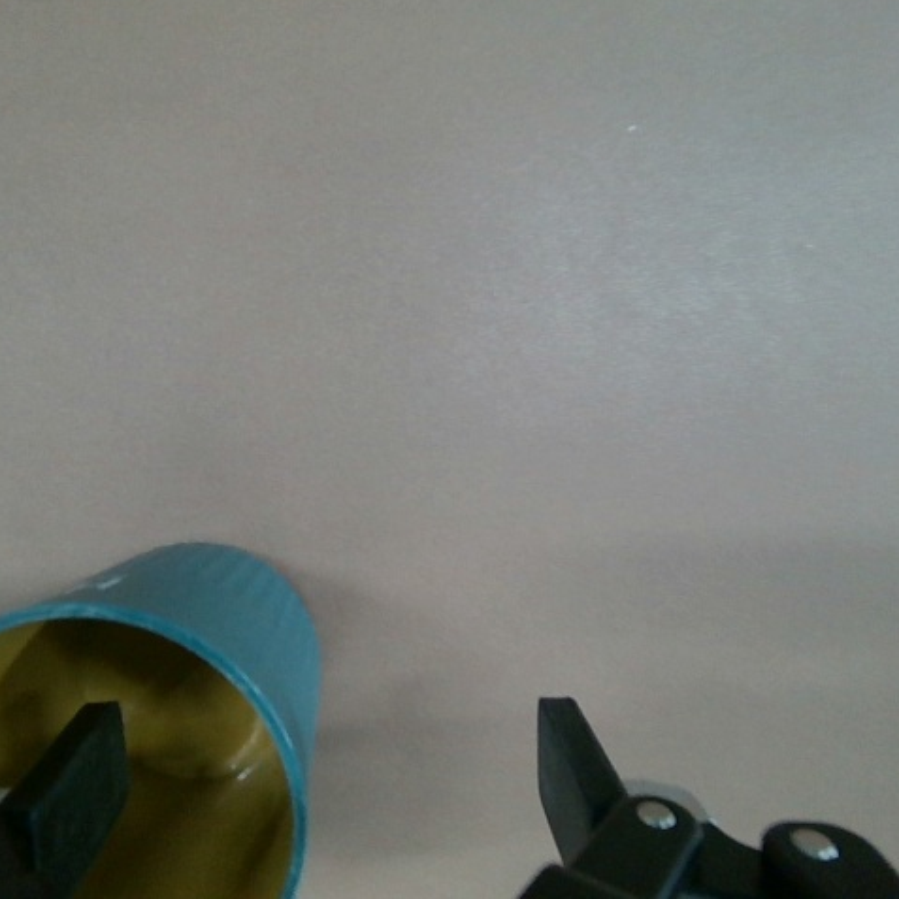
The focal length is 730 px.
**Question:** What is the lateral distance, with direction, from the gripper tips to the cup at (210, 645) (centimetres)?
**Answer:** 2.4 cm to the left.

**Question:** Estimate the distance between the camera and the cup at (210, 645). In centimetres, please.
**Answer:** Approx. 14.8 cm.

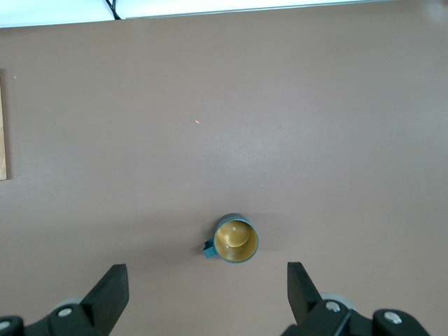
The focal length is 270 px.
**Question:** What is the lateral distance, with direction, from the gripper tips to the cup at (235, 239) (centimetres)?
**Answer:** 3.5 cm to the right.

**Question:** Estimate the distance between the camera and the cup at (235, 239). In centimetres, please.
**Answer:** Approx. 56.8 cm.

